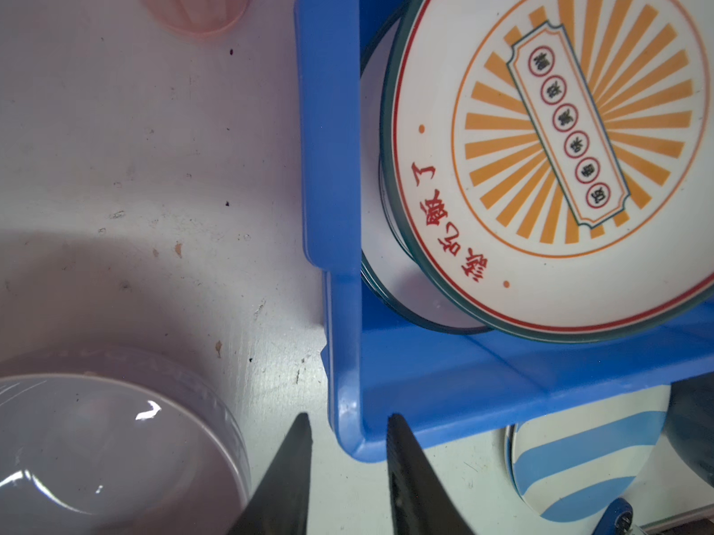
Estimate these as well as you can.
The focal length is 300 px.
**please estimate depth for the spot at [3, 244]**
15.1 centimeters

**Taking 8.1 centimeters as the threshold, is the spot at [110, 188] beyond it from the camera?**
Yep

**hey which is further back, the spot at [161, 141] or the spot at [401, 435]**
The spot at [161, 141]

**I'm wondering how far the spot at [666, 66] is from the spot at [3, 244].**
34.2 centimeters

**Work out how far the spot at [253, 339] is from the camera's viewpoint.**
19.9 centimeters

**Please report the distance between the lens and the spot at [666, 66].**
14.6 centimeters

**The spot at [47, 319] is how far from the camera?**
16.2 centimeters

